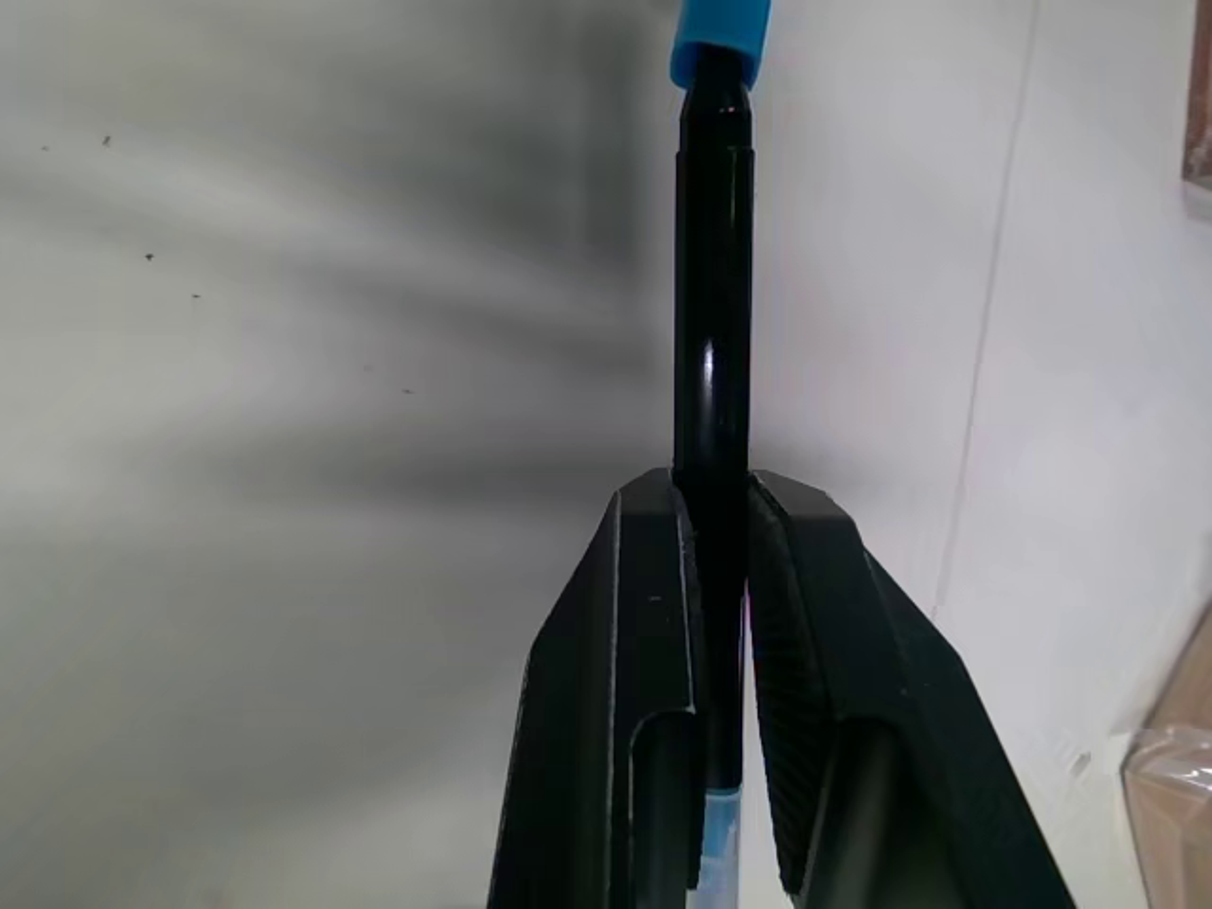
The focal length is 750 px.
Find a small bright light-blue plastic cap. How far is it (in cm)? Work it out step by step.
Location: (733, 27)
Opposite edges: (675, 44), (762, 44)
Apparent size = 762 - 675 = 87 px
Actual size ≈ 1.1 cm
Depth = focal length * actual size / apparent size = 750 * 1.1 / 87 = 9.5 cm
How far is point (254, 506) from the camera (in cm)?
10.6
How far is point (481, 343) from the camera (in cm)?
12.6
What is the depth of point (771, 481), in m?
0.093
